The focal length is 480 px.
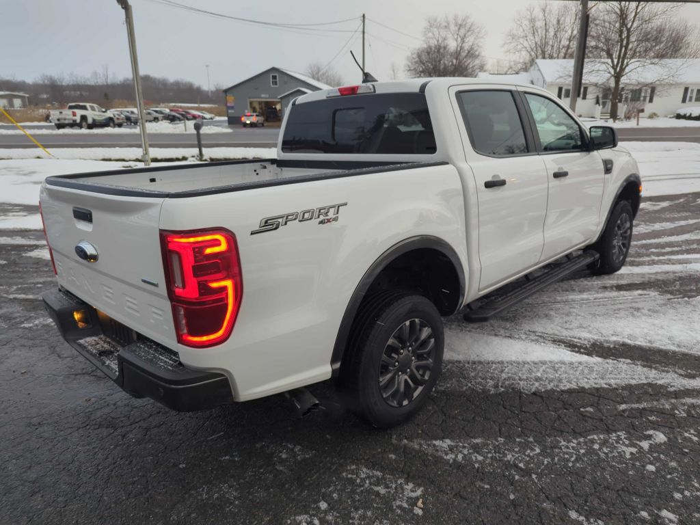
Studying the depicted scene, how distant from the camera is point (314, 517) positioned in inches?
86.4

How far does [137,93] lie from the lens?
11.7 metres

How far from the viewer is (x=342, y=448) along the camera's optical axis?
2.66 metres

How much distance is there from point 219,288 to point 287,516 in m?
1.11

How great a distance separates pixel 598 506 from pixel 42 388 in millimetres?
3432

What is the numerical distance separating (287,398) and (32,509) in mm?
1263

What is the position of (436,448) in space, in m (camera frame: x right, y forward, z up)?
(0.47, 2.64, -1.01)

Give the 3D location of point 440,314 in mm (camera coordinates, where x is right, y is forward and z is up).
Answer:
(618, 3293, -357)

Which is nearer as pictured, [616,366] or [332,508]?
[332,508]

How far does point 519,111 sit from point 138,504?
3563mm

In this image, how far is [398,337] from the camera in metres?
2.69

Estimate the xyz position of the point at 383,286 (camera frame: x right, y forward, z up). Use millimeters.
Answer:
(204, 2910, -142)

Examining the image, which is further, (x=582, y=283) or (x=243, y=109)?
(x=243, y=109)

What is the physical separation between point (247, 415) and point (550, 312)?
292 centimetres

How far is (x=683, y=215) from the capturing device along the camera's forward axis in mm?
8234

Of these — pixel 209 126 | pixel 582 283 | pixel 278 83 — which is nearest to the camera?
pixel 582 283

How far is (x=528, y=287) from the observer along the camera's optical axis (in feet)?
13.0

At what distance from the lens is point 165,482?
242 cm

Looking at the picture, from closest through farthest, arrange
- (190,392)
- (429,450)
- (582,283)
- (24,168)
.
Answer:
(190,392) → (429,450) → (582,283) → (24,168)

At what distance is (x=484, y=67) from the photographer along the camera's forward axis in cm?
7556

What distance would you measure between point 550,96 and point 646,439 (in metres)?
2.80

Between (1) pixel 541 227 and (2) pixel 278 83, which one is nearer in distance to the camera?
(1) pixel 541 227

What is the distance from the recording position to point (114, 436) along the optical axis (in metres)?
2.79
